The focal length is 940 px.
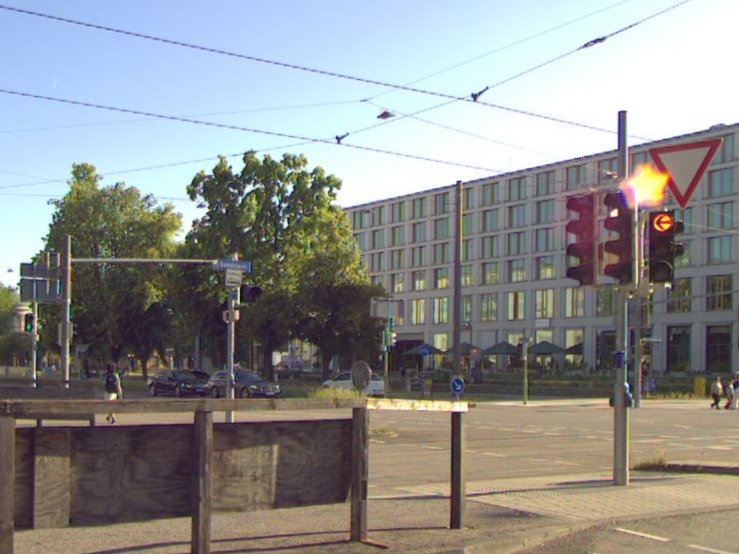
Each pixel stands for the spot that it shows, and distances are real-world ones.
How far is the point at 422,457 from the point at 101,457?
906 centimetres

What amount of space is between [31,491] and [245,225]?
199 feet

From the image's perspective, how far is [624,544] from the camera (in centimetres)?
802

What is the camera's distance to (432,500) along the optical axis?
9594 mm

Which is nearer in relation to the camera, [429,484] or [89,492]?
[89,492]

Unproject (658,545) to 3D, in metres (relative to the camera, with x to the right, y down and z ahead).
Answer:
(2.30, 2.12, 8.05)

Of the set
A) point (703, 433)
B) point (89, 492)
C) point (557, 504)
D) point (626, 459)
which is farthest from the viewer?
point (703, 433)

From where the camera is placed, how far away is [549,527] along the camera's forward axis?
28.0 feet

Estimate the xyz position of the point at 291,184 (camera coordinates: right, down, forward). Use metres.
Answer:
(-5.88, -6.49, 69.60)

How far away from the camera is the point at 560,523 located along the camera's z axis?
879 centimetres

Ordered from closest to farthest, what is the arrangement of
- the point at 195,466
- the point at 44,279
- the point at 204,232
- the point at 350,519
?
the point at 195,466 < the point at 350,519 < the point at 44,279 < the point at 204,232

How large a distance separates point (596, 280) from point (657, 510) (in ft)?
10.1

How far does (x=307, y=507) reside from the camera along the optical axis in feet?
28.1

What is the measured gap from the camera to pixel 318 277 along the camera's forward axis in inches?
2373

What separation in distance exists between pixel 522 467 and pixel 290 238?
5671 centimetres

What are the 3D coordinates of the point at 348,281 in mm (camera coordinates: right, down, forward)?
(-1524, 263, 59825)

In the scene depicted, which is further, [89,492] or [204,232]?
[204,232]

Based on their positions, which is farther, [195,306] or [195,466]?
[195,306]

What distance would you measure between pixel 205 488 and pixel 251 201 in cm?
5852

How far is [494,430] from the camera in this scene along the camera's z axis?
21131 mm

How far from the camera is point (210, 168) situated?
6498 centimetres

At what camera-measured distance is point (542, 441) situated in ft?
59.6

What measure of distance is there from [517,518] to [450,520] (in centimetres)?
72
